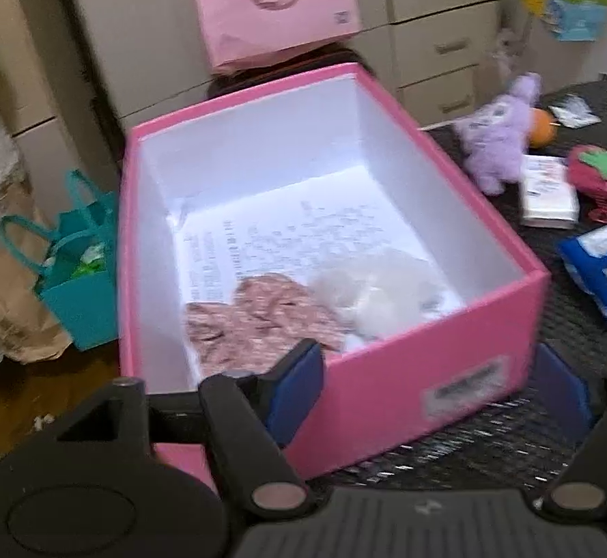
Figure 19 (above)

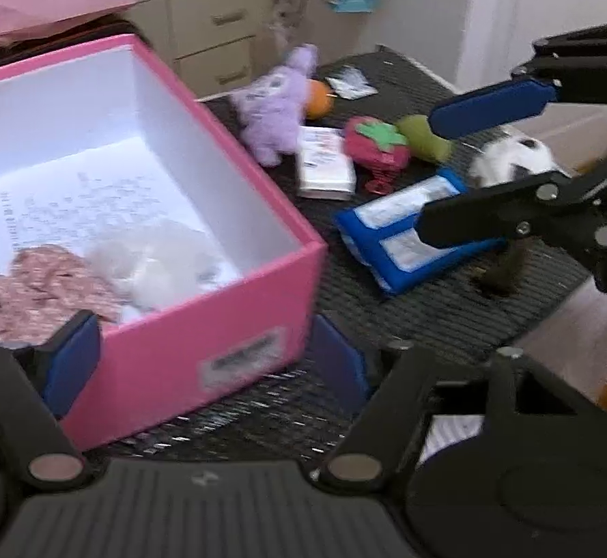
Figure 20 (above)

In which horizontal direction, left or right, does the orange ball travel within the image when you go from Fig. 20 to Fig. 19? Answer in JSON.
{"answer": "right"}
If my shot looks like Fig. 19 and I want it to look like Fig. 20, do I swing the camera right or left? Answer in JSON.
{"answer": "right"}
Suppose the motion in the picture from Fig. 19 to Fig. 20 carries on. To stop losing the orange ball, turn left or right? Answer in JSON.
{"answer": "left"}
